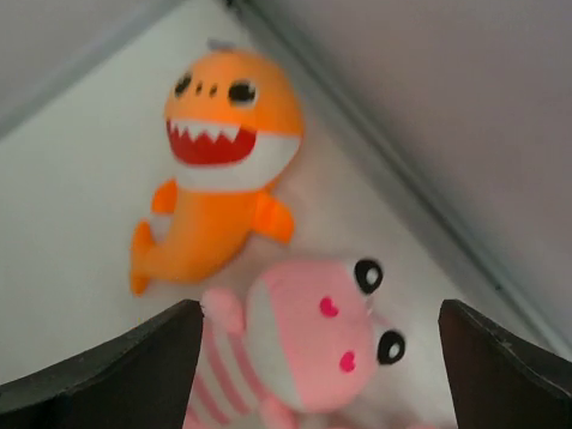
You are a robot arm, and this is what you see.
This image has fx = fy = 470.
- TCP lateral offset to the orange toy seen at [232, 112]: 6.9 cm to the left
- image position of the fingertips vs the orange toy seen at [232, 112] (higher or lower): lower
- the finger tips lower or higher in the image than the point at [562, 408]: higher
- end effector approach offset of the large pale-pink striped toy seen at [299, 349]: 7.1 cm
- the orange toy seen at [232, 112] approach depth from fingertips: 21.7 cm
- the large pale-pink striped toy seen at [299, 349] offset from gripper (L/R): 1.8 cm to the left
